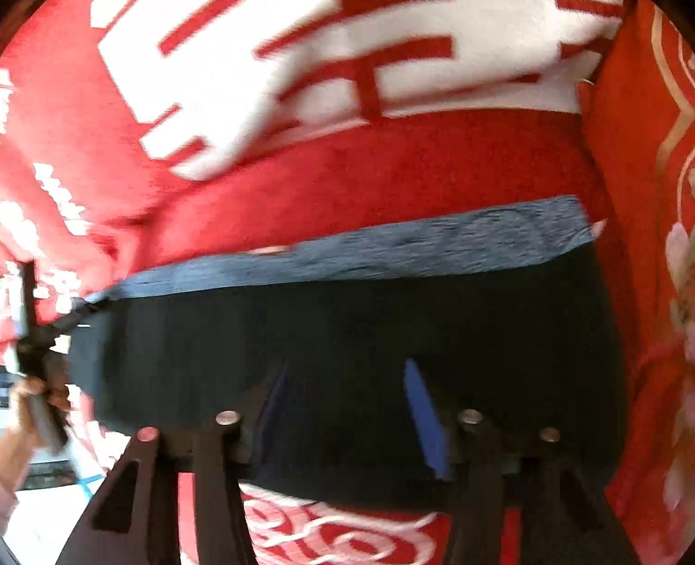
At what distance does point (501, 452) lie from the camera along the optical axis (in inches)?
2.34

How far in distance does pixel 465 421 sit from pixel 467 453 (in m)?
0.014

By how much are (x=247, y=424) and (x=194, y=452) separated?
20mm

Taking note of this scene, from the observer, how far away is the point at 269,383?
9.8 centimetres

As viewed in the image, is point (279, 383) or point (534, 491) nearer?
point (534, 491)

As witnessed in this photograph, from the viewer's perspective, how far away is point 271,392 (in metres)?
0.094

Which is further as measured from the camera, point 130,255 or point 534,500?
point 130,255

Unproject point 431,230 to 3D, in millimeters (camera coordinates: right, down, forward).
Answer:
(45, -28, 143)

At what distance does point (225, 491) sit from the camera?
47mm

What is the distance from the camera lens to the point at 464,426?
0.073 m

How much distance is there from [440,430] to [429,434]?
11 mm

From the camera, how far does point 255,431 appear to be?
0.072 metres

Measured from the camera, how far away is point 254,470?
2.47 inches

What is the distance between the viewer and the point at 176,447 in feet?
0.209

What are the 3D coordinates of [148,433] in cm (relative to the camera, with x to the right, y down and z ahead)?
(-6.2, 4.7, 6.2)

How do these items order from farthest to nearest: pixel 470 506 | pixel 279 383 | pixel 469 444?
pixel 279 383, pixel 469 444, pixel 470 506

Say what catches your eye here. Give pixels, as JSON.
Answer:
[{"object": "red floral cloth", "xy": [675, 278]}]
